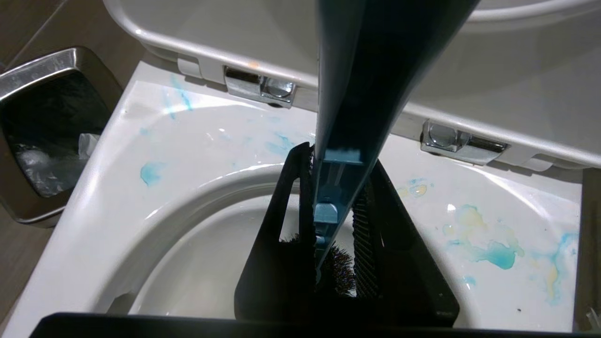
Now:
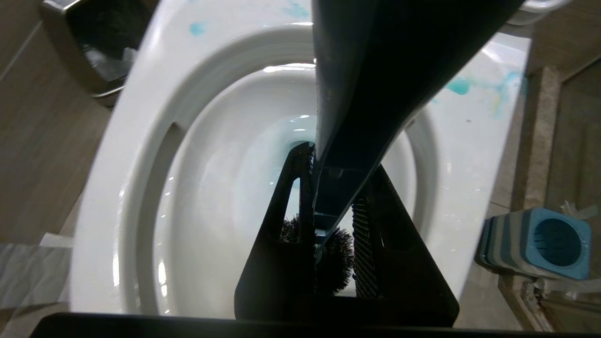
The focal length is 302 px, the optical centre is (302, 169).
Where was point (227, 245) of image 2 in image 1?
out of view
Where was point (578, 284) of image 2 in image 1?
out of view
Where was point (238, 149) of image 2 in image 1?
[208, 294]
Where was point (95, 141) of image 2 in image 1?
[42, 232]
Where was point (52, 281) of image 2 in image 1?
out of view
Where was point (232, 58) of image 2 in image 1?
[198, 208]
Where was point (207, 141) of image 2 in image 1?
[166, 299]
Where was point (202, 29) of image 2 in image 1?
[157, 174]
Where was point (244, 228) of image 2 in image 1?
out of view
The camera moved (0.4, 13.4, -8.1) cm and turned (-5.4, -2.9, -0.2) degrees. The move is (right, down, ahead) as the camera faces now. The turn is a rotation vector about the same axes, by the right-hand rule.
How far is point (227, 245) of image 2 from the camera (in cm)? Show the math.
Match in image 1: out of view, so can't triangulate
Estimated depth ~ 41.0 cm
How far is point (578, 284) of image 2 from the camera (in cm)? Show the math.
Match in image 1: out of view, so can't triangulate
Estimated depth ~ 49.8 cm
